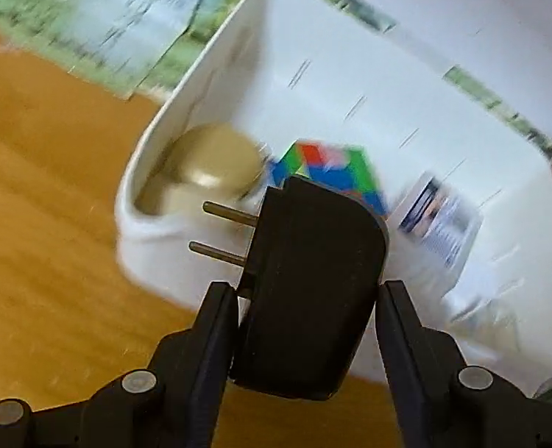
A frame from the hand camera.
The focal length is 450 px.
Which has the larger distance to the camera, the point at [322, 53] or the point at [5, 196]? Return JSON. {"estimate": "point at [322, 53]"}
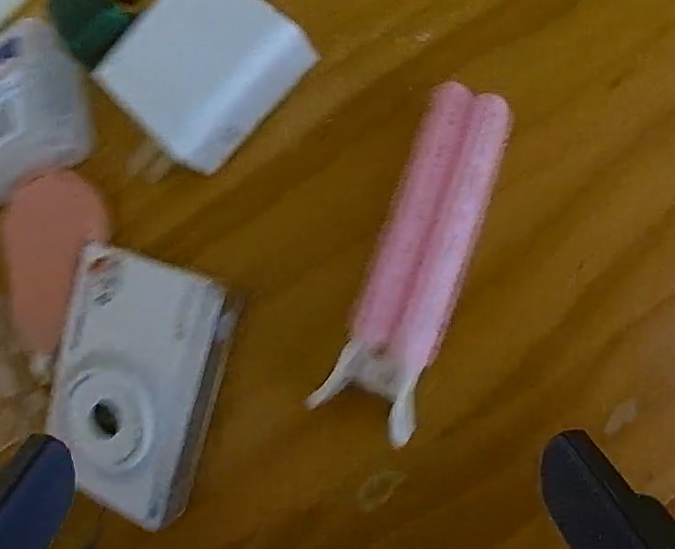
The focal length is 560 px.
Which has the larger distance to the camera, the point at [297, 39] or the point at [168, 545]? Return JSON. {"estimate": "point at [168, 545]"}
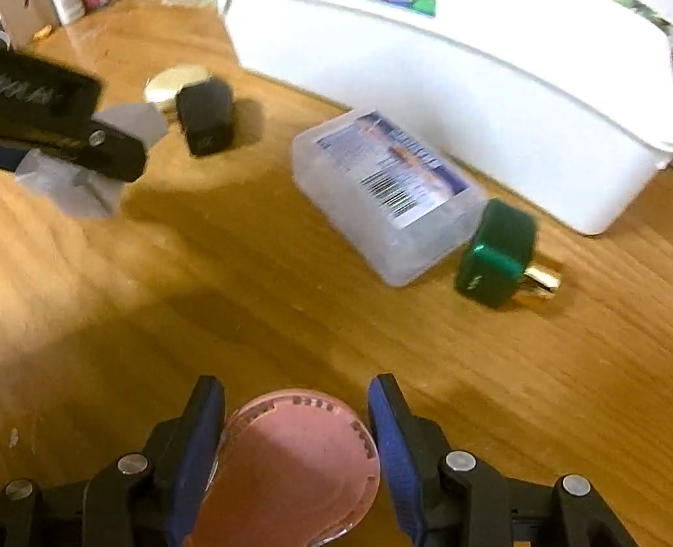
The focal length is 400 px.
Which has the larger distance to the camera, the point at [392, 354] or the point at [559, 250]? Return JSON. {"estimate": "point at [559, 250]"}
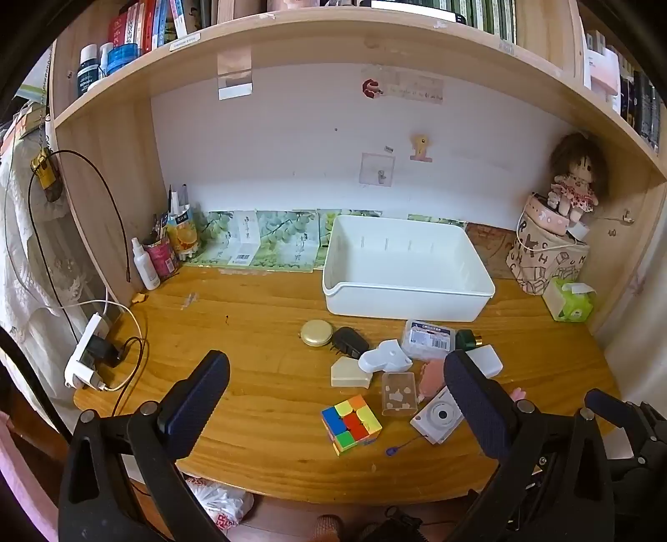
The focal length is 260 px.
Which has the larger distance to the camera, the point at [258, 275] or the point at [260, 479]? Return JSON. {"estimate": "point at [258, 275]"}
